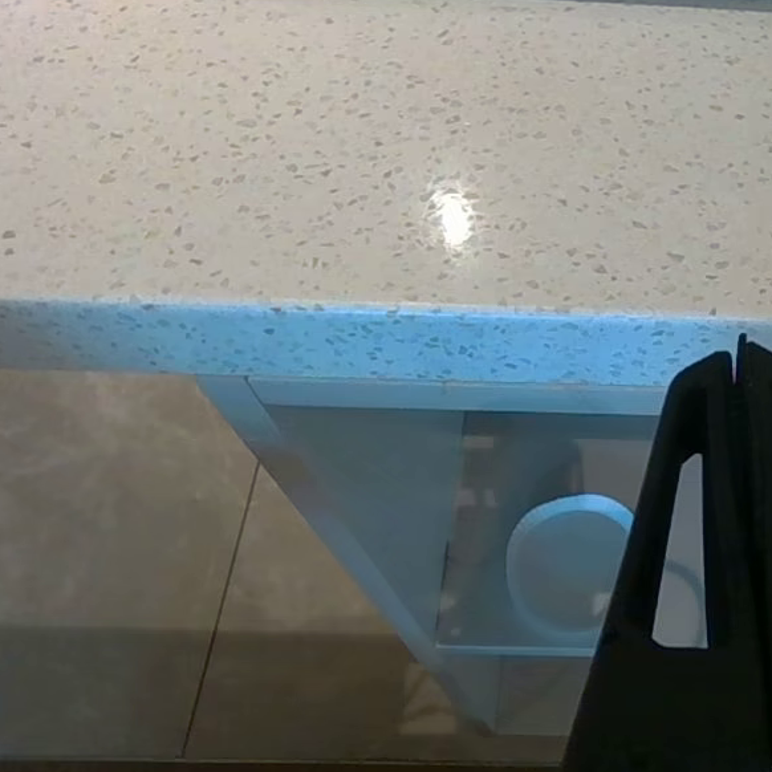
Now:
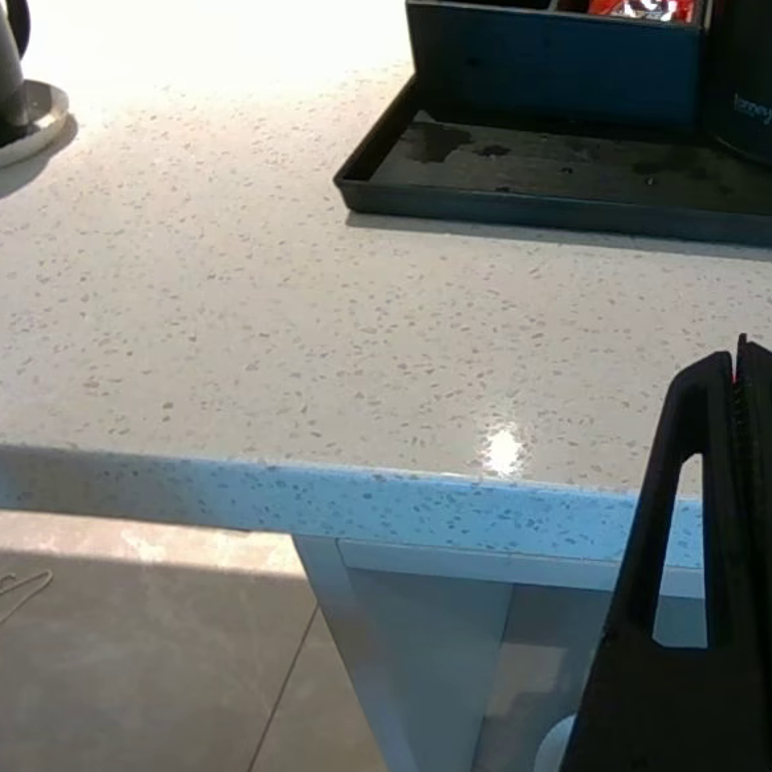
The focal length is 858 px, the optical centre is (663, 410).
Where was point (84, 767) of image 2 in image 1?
[69, 565]
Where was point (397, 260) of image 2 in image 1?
[270, 27]
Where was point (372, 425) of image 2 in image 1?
[262, 244]
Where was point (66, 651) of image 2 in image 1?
[26, 457]
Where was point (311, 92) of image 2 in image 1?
out of view
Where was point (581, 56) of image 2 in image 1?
out of view
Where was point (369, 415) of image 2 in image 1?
[258, 233]
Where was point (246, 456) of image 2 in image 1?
[115, 294]
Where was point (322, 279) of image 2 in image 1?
[180, 56]
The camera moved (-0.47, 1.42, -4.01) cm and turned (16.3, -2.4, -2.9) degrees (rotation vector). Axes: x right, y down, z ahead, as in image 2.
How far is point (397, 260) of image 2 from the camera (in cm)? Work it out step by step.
Same point in image 1: (270, 27)
Lens distortion: small
With the camera's turn undone = (270, 27) rotated by (-16.3, 2.4, 2.9) degrees = (354, 281)
Shift in x = 354 − 397 = -43 px
Pixels from centre = 354 − 663 = -309 px
Depth = (focal length × move right − pixels from centre × move ahead) ÷ shift = (858 × (-0.47) − (-309) × (-4.01)) ÷ (-43) = (-403.26 − 1239.09) ÷ (-43) = -1642.35 ÷ (-43) = 38.2 cm
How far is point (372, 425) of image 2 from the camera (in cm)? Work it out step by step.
Same point in image 1: (262, 244)
Lens distortion: small
With the camera's turn undone = (262, 244) rotated by (-16.3, 2.4, 2.9) degrees = (314, 473)
Shift in x = 314 − 372 = -58 px
Pixels from centre = 314 − 663 = -349 px
Depth = (focal length × move right − pixels from centre × move ahead) ÷ shift = (858 × (-0.47) − (-349) × (-4.01)) ÷ (-58) = (-403.26 − 1399.49) ÷ (-58) = -1802.75 ÷ (-58) = 31.1 cm
